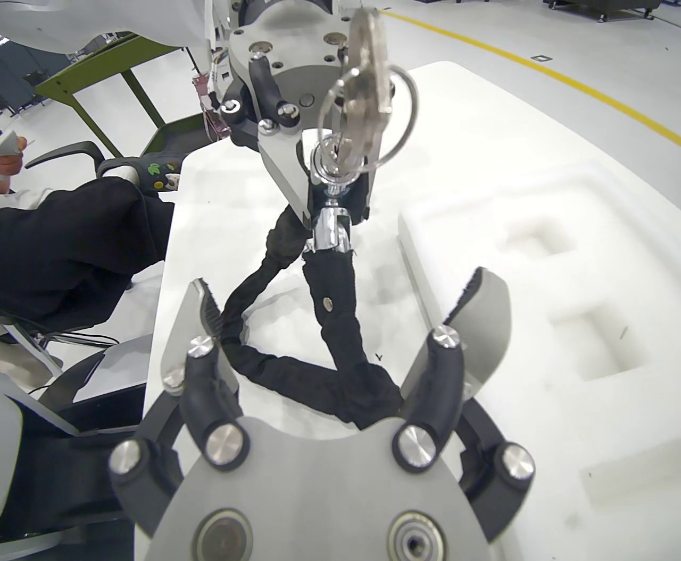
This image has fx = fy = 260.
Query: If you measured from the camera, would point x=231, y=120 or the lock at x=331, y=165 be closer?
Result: Of point x=231, y=120 and the lock at x=331, y=165, the camera is closer to the lock at x=331, y=165.
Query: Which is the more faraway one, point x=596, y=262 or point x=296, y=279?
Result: Of point x=596, y=262 and point x=296, y=279, the one with the larger depth is point x=296, y=279.
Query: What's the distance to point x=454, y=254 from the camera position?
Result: Point x=454, y=254 lies at roughly 22.0 cm from the camera.
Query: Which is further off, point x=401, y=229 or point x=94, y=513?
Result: For point x=401, y=229 versus point x=94, y=513, the deeper object is point x=94, y=513.
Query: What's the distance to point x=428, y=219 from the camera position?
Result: The scene depth at point x=428, y=219 is 24.3 cm.
